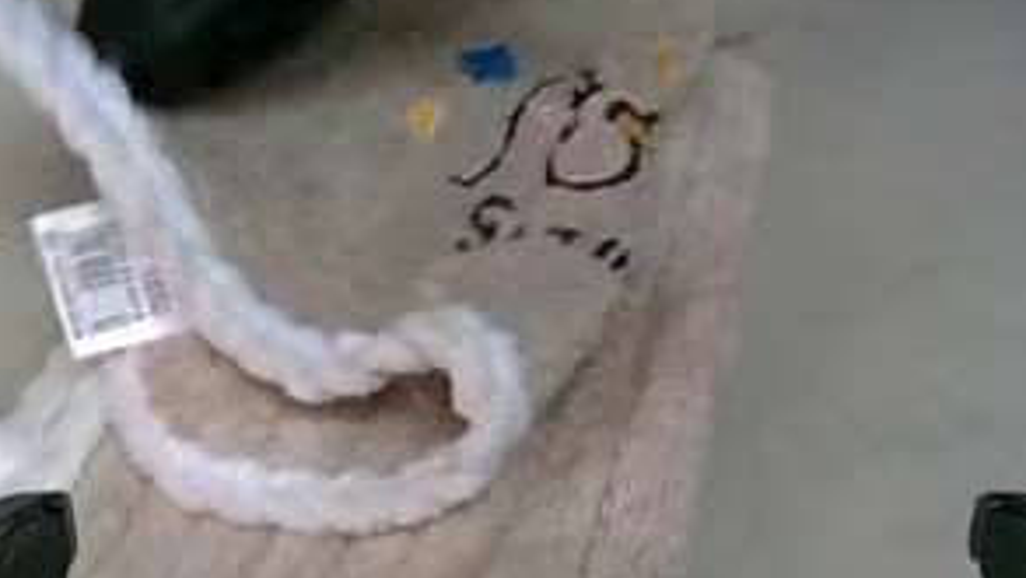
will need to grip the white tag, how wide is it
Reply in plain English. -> Probably around 16 mm.
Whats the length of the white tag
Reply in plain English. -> I'd guess 25 mm.
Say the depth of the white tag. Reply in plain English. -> That's 225 mm.
